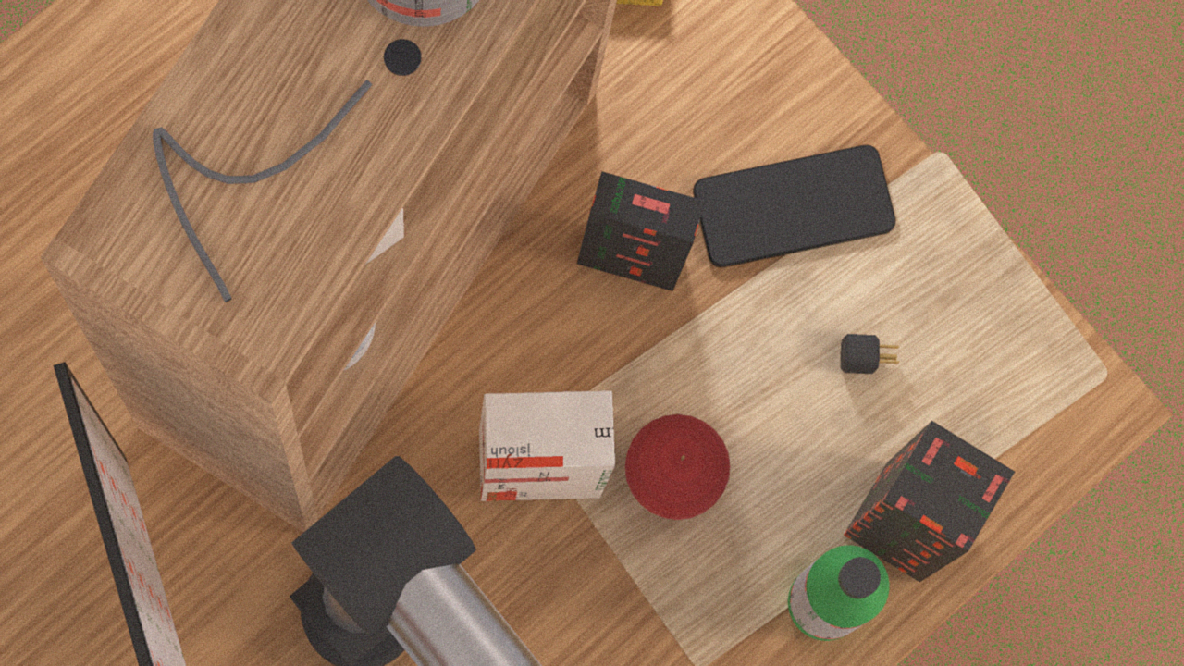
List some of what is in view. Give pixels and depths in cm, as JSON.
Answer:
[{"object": "bottle", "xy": [838, 593], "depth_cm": 204.4}, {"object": "box", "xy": [546, 445], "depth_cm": 203.6}]

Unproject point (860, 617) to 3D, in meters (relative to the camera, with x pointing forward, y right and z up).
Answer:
(2.061, 0.204, -0.216)

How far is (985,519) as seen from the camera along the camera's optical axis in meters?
2.015

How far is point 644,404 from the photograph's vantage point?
7.279 ft

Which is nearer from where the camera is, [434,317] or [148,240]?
[148,240]

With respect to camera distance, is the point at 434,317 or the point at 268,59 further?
the point at 434,317

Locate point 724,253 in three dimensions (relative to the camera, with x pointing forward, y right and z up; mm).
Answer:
(2241, 110, 65)

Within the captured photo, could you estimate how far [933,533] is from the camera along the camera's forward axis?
6.628 ft

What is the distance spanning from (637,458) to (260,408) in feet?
1.792

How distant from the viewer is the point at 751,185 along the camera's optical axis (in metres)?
2.254

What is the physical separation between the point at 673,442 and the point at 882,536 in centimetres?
17.9

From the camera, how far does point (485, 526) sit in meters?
2.191

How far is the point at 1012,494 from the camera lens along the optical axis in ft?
7.299

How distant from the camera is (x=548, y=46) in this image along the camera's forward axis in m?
1.860

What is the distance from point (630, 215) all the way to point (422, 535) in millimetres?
612

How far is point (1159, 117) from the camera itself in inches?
118.60

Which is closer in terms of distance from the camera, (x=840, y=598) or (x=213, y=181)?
(x=213, y=181)

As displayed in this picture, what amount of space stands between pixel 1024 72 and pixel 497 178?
113.4 cm
